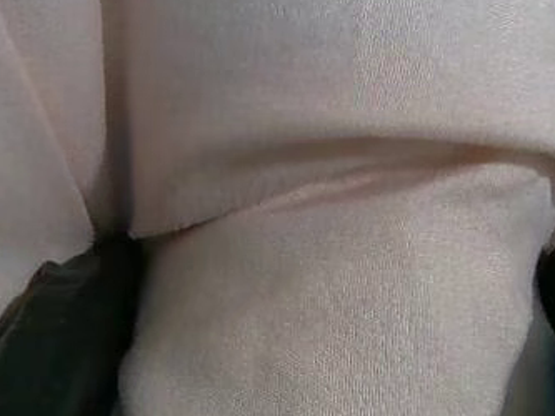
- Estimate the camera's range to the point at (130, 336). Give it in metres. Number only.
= 0.093
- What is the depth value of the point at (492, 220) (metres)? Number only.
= 0.085
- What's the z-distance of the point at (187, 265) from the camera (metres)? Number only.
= 0.094
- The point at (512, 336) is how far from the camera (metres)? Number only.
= 0.087
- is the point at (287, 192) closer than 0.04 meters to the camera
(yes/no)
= No
